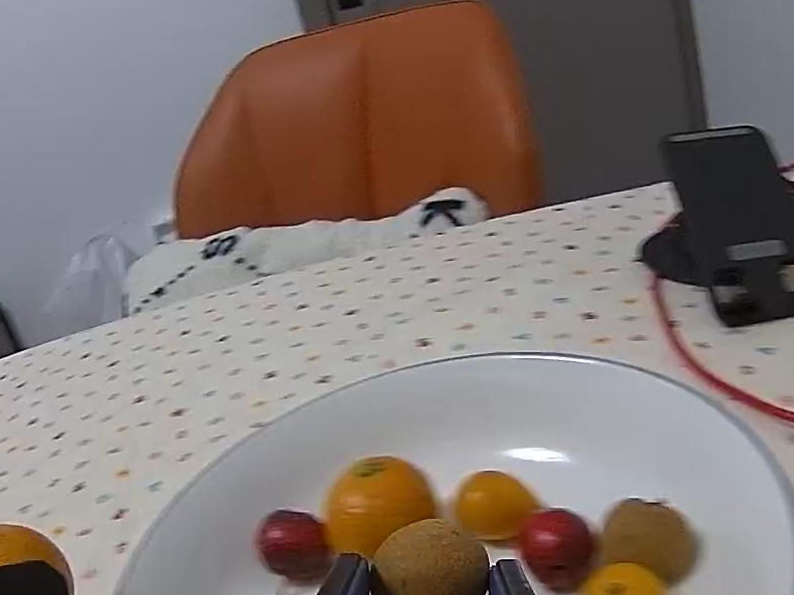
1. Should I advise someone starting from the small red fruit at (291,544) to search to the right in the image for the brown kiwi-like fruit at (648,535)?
yes
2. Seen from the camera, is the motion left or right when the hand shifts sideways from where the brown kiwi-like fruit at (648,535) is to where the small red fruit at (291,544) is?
left
